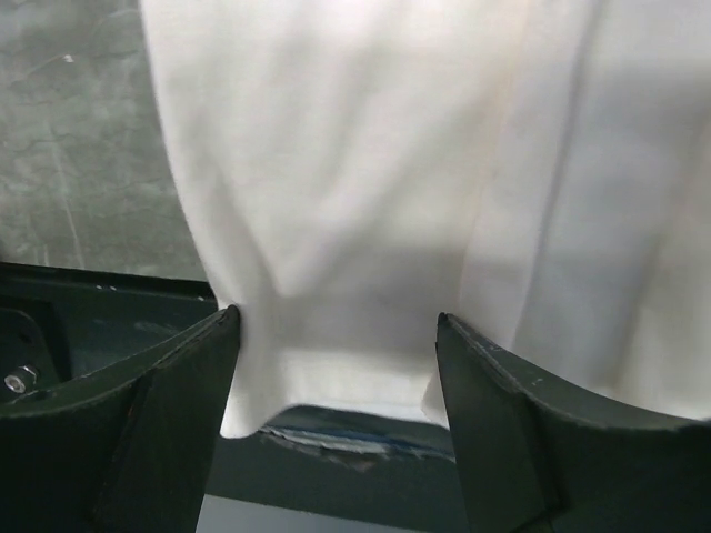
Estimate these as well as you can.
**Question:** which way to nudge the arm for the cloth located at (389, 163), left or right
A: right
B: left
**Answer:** A

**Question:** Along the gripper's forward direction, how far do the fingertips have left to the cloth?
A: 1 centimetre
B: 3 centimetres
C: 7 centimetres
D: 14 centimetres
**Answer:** B

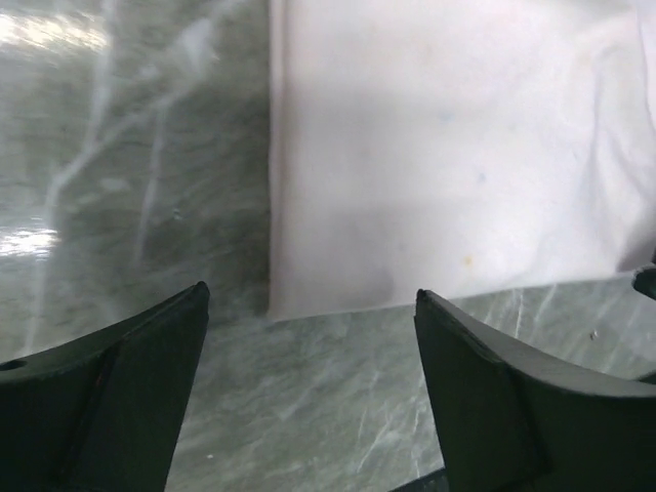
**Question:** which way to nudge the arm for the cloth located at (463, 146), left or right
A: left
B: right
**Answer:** B

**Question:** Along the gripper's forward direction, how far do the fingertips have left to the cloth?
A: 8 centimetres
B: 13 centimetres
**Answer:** A

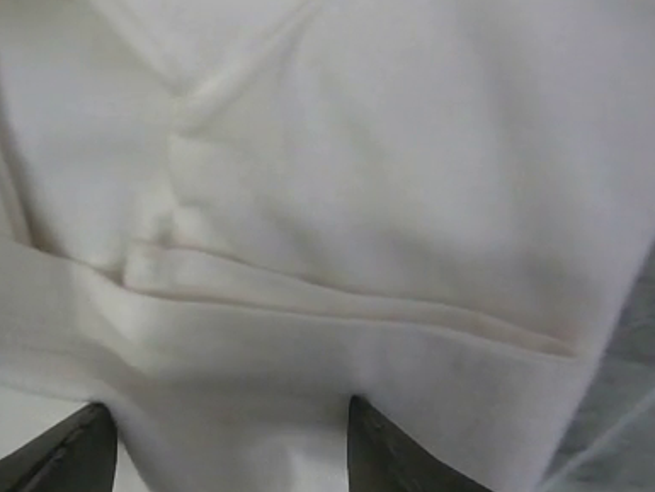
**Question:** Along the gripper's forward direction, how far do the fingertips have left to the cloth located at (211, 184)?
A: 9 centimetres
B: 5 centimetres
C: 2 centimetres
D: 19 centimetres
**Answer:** C

